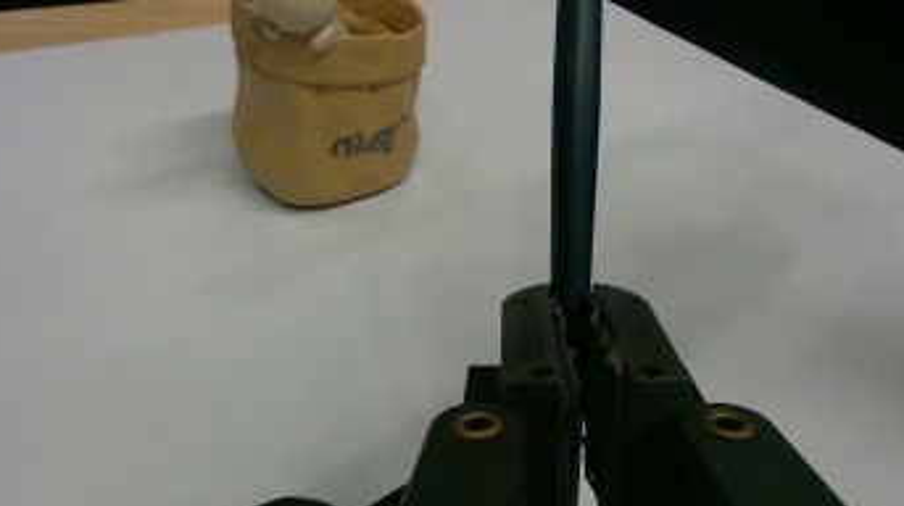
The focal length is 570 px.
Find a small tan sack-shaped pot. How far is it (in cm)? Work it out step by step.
Position in the image: (325, 109)
Edge pixels: (235, 102), (415, 102)
Apparent size = 415 − 235 = 180 px
Actual size ≈ 7.4 cm
Distance = focal length × actual size / apparent size = 570 × 7.4 / 180 = 23.4 cm
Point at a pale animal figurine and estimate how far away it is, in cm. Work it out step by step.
Position in the image: (328, 30)
Edge pixels: (262, 27), (343, 27)
Apparent size = 343 − 262 = 81 px
Actual size ≈ 2.8 cm
Distance = focal length × actual size / apparent size = 570 × 2.8 / 81 = 19.7 cm
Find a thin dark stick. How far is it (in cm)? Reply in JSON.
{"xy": [575, 98], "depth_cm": 8.5}
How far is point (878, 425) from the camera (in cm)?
24.2
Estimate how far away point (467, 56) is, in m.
0.41
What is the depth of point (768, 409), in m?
0.23
